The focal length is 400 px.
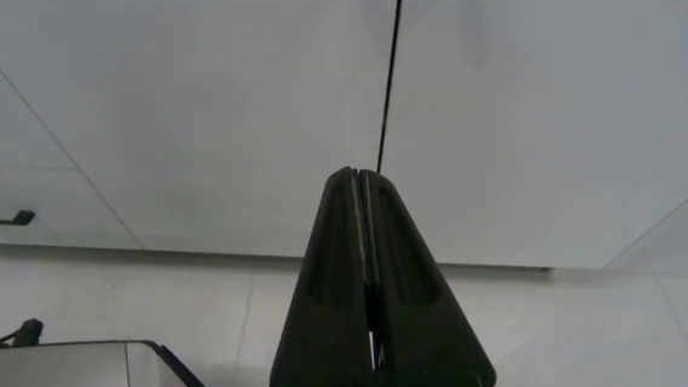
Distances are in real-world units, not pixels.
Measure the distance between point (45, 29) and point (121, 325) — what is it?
0.531 m

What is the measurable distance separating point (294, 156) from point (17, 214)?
19.69 inches

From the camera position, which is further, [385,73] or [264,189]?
[264,189]

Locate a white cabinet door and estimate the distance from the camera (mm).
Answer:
[525,108], 458 mm

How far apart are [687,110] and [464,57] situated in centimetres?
28.0

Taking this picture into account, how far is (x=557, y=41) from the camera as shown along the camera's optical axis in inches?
15.08

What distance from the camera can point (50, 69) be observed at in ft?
1.305

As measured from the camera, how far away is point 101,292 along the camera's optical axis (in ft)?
2.375

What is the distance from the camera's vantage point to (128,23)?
0.356m

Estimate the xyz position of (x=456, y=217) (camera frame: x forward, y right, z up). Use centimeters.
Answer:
(66.7, 18.6, -4.0)

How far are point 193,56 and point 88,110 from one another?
16.3 centimetres

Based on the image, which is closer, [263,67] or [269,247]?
[263,67]

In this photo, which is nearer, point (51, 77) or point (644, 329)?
point (51, 77)

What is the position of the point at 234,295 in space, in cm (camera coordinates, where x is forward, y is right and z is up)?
(73.0, -20.6, -19.1)

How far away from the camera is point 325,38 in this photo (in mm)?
376

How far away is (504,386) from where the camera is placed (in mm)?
661

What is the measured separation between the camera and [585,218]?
0.651 meters

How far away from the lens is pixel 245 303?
2.368 ft
